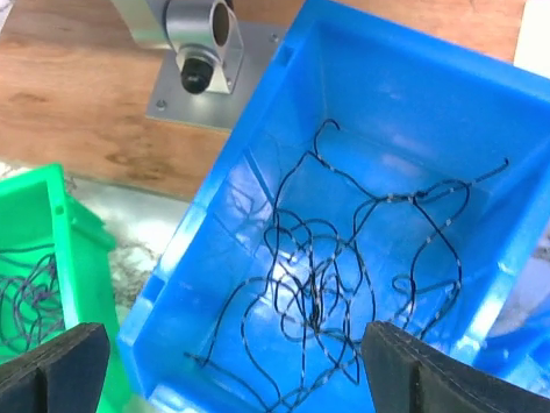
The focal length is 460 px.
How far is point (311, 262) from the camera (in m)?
0.32
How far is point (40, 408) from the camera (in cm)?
10.2
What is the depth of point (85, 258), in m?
0.31
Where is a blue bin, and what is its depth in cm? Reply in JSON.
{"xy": [529, 144], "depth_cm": 22.9}
